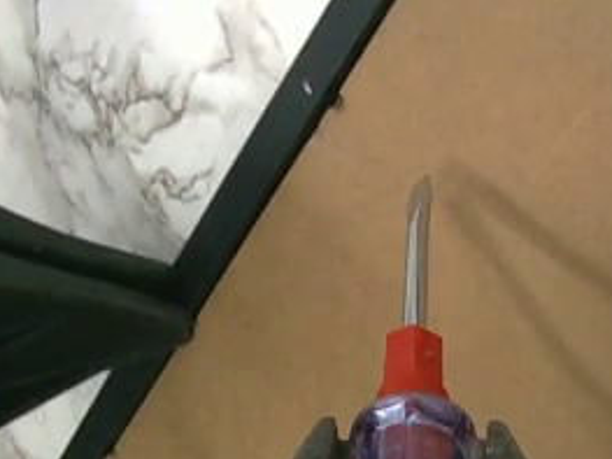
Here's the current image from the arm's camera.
Need depth of point (152, 325) from the camera.
approx. 27.9 cm
I want the one farther from the camera, point (452, 210) or point (40, 19).
point (40, 19)
Need depth of point (98, 266) from the camera.
approx. 28.0 cm
Point (385, 31) — depth?
approx. 24.0 cm
